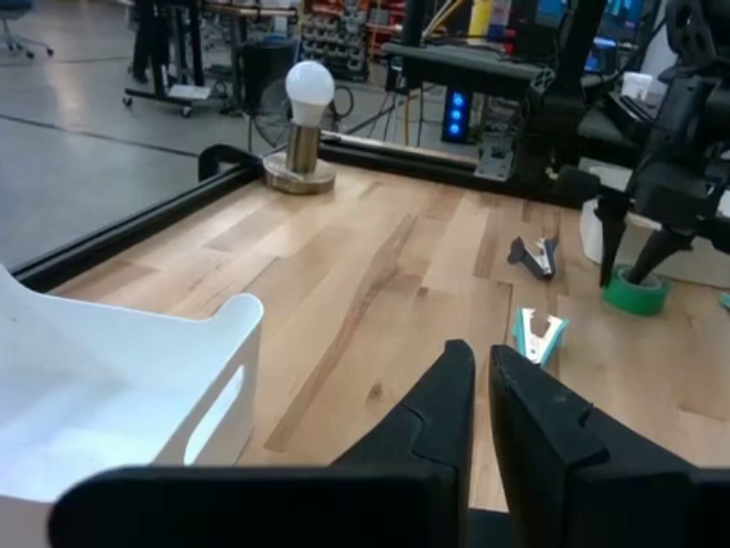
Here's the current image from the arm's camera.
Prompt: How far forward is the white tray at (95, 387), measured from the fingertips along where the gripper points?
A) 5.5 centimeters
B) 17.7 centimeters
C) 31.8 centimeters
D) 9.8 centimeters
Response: B)

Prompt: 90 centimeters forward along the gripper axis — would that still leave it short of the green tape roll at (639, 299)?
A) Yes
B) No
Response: B)

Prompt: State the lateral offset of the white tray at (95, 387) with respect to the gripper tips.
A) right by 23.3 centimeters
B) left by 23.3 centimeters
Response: B)

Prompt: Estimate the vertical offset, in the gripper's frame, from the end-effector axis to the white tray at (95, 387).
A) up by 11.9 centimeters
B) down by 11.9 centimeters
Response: B)

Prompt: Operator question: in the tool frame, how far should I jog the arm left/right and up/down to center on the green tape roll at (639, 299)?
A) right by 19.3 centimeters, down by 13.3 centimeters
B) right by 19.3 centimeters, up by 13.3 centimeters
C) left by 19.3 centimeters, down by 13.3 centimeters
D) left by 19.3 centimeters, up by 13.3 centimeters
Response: A)

